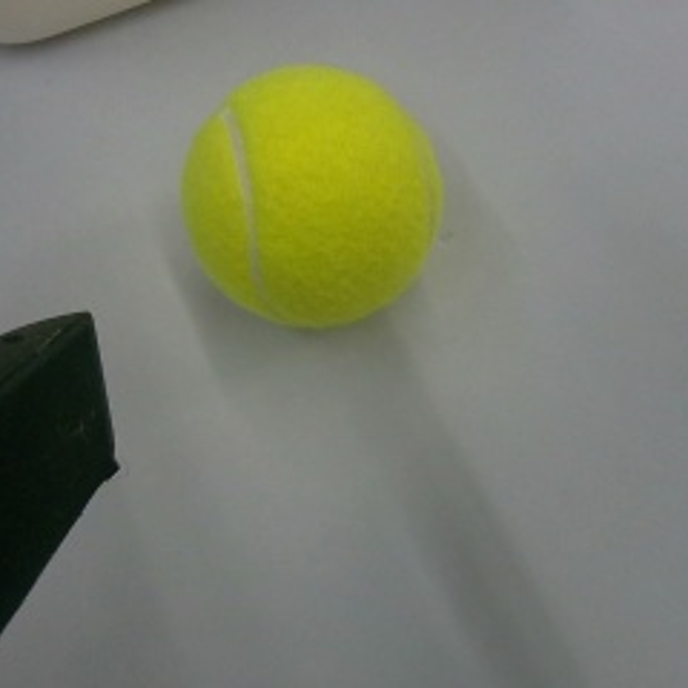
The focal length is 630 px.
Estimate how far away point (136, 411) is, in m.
0.178
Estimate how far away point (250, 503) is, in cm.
17.0
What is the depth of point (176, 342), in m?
0.186
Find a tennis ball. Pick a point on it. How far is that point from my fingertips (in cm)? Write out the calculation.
Where the fingertips would meet: at (420, 380), depth ≈ 11.2 cm
Tennis ball: at (313, 196), depth ≈ 13.6 cm
Forward = object depth - fingertip depth = 13.6 - 11.2 = 2.4 cm
Right of the fingertips ≈ -2.1 cm
Down from the fingertips ≈ -3.9 cm
Distance = sqrt(forward^2 + right^2 + down^2) = sqrt(2.4^2 + (-2.1)^2 + (-3.9)^2) = 5.0 cm
